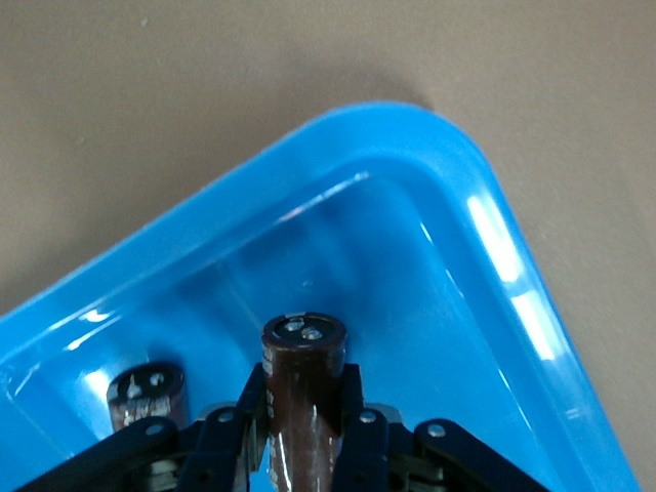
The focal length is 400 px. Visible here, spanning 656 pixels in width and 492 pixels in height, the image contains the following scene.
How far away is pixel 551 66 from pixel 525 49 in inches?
0.40

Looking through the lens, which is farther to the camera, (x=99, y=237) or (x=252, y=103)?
(x=99, y=237)

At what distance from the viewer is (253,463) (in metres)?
0.13

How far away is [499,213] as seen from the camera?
0.11 m

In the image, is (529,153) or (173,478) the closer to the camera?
(173,478)

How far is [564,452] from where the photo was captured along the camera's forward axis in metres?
0.15

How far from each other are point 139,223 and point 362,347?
0.337ft

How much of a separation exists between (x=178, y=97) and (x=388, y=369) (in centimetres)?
13.3

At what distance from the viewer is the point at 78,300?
0.13 m

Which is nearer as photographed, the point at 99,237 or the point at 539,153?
the point at 539,153

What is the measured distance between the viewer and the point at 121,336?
0.17 metres

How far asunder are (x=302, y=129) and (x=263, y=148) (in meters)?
0.04

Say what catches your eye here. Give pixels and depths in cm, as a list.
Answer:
- dark brown electrolytic capacitor (302, 353): 13.0 cm
- tray floor (411, 308): 15.5 cm

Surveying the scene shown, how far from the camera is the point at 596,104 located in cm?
12.6

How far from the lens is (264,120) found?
0.457 feet

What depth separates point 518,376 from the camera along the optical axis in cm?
14.8

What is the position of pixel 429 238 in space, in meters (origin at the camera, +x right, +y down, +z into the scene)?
(0.036, -0.004, 0.143)

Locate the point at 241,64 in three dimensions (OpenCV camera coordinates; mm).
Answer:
(-30, -63, 134)
